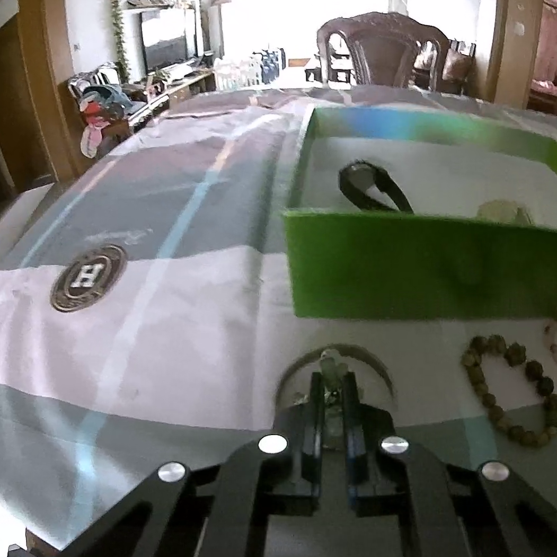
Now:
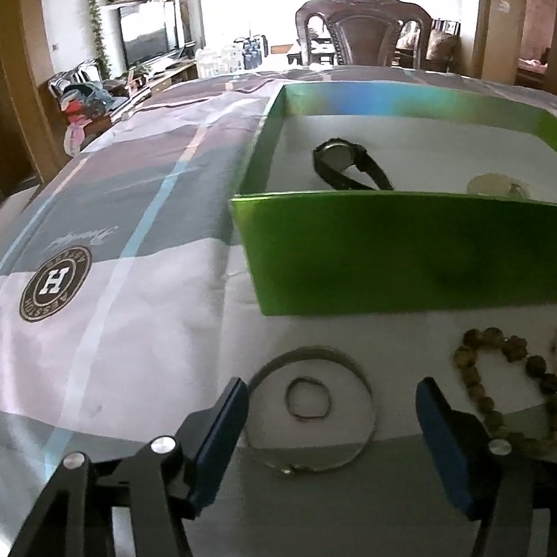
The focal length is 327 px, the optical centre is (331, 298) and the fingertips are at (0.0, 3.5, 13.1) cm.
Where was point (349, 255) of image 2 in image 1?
[377, 266]
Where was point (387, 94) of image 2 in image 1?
[406, 119]
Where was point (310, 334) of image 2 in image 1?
[338, 334]
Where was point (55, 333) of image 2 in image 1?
[90, 324]
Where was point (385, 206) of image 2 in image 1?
[412, 226]
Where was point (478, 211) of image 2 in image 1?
[488, 234]
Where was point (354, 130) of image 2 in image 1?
[376, 152]
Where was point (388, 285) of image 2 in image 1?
[408, 294]
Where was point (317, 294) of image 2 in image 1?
[345, 301]
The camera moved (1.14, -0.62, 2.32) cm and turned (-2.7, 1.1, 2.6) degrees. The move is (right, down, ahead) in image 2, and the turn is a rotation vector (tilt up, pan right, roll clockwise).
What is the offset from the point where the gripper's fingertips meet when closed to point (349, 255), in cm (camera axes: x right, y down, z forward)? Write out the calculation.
Same point in image 1: (377, 266)
Lens distortion: small
Without the rotation = (377, 266) rotated by (2.7, -1.1, -2.6) degrees = (369, 249)
Parallax in x = 369 - 349 = 20 px
Pixels from centre = 369 - 331 = 38 px
Depth = (focal length * move right - pixels from centre * move ahead) / parallax = (327 * 1.14 - 38 * 2.32) / 20 = (372.78 - 88.16) / 20 = 284.62 / 20 = 14.2 cm
Right of the camera = (x - centre x) * depth / focal length = (349 - 331) * 14.2 / 327 = 0.8 cm
Down from the camera = (y - centre y) * depth / focal length = (255 - 298) * 14.2 / 327 = -1.9 cm
Offset = (right, down, depth) - fingertips = (0.8, -1.9, 14.2) - (0.0, 3.5, 13.1) = (0.8, -5.4, 1.1) cm
Is that point where the fingertips would close? no
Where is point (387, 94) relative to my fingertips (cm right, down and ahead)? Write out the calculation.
Same point in image 1: (406, 119)
Lens distortion: too large to triangulate
Depth: about 25.4 cm
Right of the camera: about 5.1 cm
Down from the camera: about -18.7 cm
Offset = (right, down, depth) - fingertips = (5.1, -18.7, 25.4) - (0.0, 3.5, 13.1) = (5.1, -22.2, 12.3) cm
Is that point where the fingertips would close? no
